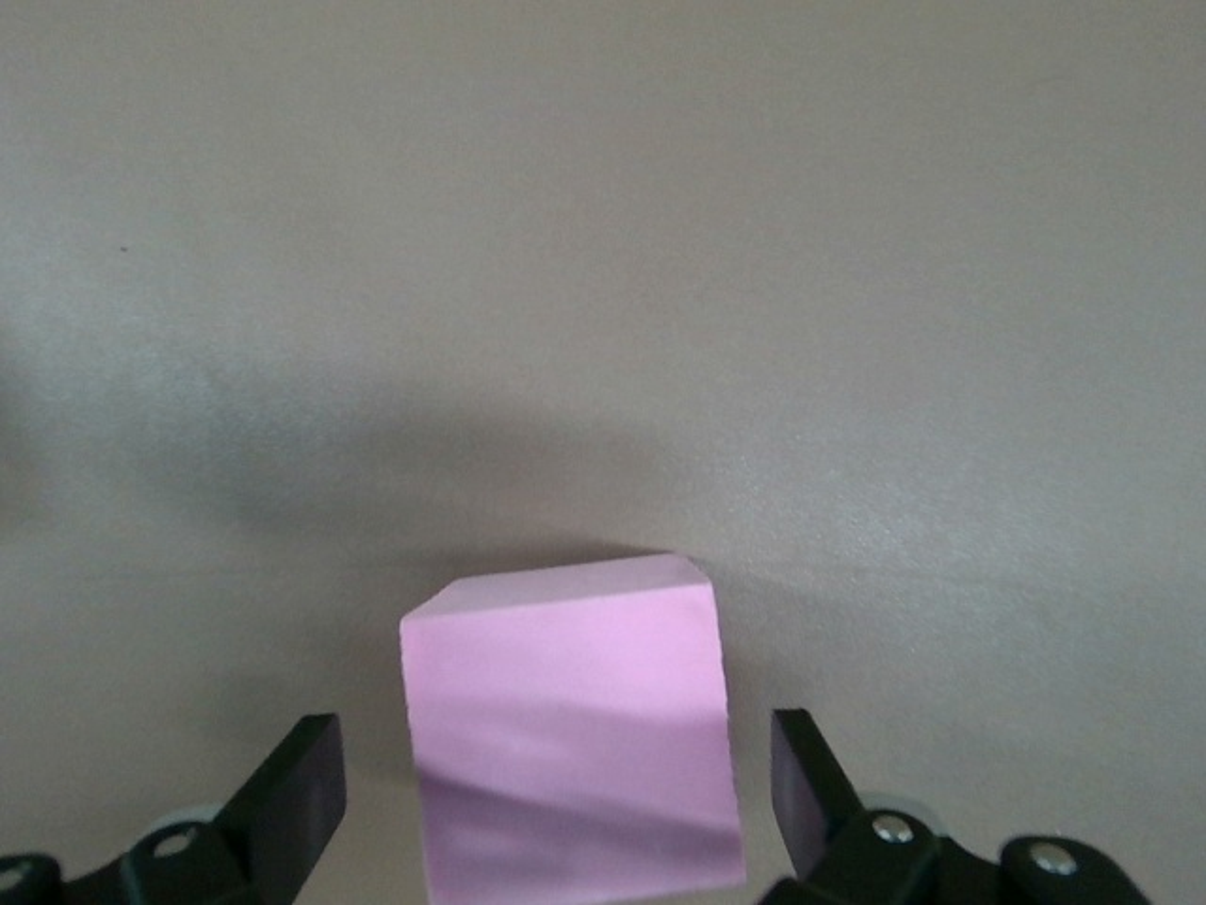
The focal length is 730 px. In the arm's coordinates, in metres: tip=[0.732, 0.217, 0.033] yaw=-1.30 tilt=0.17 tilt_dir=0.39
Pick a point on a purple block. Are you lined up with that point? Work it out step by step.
Purple block: pixel (568, 687)
Spot straight below the gripper: (559, 721)
Offset right in the picture ≈ 0.004 m
Offset up in the picture ≈ 0.013 m
Picture right, in the arm's axes = (cos(yaw), sin(yaw)) = (cos(-1.30), sin(-1.30)) = (0.267, -0.964)
Picture up, in the arm's axes = (-sin(yaw), cos(yaw)) = (0.964, 0.267)
Move = offset right * picture right + offset up * picture up = 0.004 * (0.267, -0.964) + 0.013 * (0.964, 0.267) = (0.014, 0.000) m
Goal = tip + move = (0.732, 0.217) + (0.014, 0.000) = (0.746, 0.217) m
Length of the move = sqrt(0.014^2 + 0.000^2) = 0.014 m
Lined up (within 0.02 m)? 0.014 < 0.02, so yes
